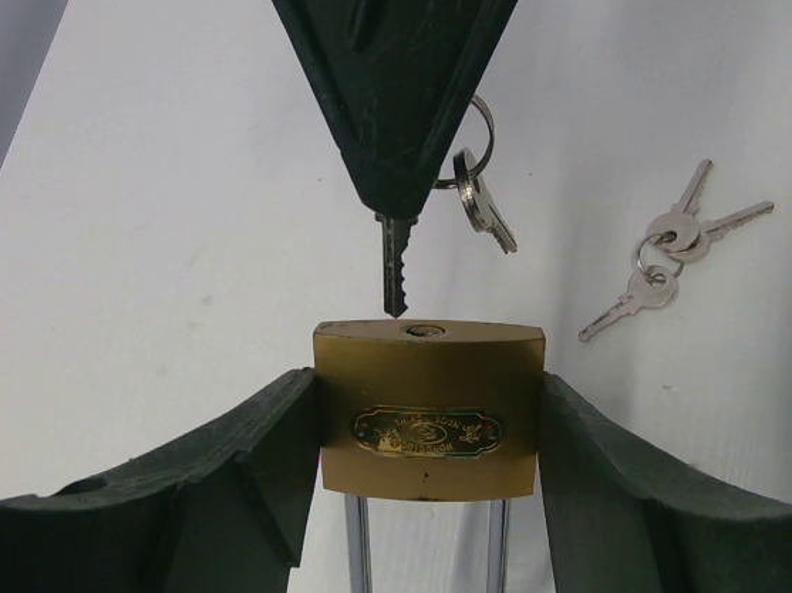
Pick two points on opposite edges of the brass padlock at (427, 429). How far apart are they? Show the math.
Actual span ≈ 4.5 cm
Edge pixels: (426, 499), (429, 322)
Span in pixels = √((429 - 426)² + (499 - 322)²) = 177 px
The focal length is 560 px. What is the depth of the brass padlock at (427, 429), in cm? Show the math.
Depth = focal length · actual span / span in pixels = 560 · 4.5 / 177 = 14.2 cm
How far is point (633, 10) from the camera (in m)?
0.260
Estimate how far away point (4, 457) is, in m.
0.344
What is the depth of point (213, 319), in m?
0.308
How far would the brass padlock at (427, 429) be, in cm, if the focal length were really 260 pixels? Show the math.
Depth = focal length · actual span / span in pixels = 260 · 4.5 / 177 = 6.6 cm
